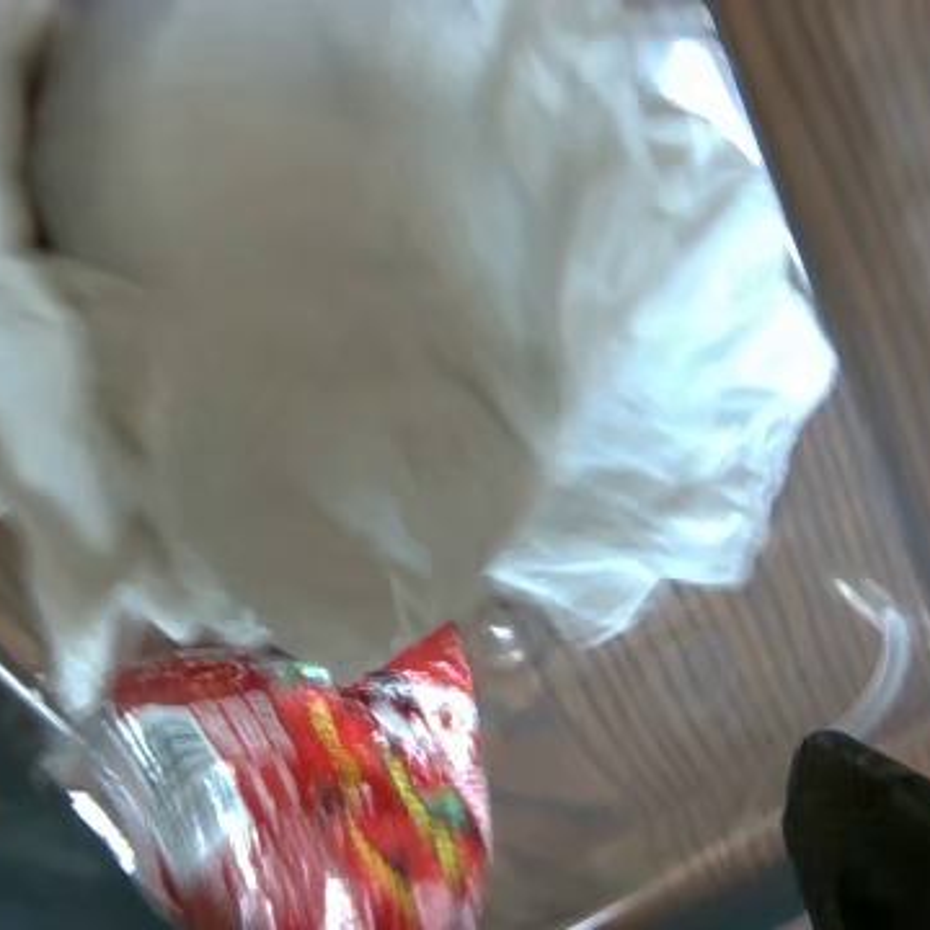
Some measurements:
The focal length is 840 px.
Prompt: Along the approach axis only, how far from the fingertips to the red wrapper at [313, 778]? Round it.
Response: ~3cm

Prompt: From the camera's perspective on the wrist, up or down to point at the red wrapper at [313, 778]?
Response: down

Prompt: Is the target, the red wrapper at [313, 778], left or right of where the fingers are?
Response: left

